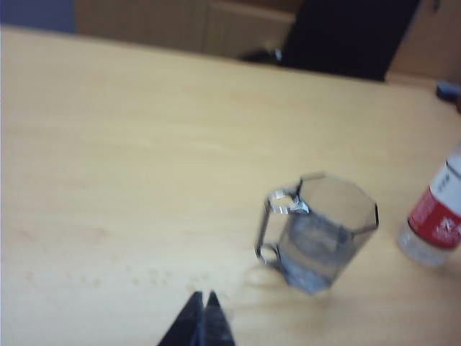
How far does the bottle near 429,236 sit to either side of the jaws?
=> Probably 244 millimeters to the right.
How far does the hand need to go straight ahead to be even with the bottle near 429,236?
=> The bottle near 429,236 is 254 millimeters ahead.
